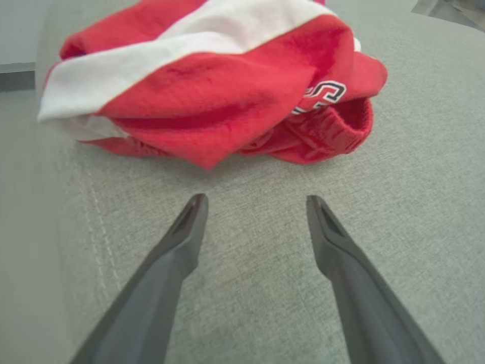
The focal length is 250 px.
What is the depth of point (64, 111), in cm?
10.9
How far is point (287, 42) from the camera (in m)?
0.11
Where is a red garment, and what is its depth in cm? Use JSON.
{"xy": [197, 80], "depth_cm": 10.2}
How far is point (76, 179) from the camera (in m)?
0.16
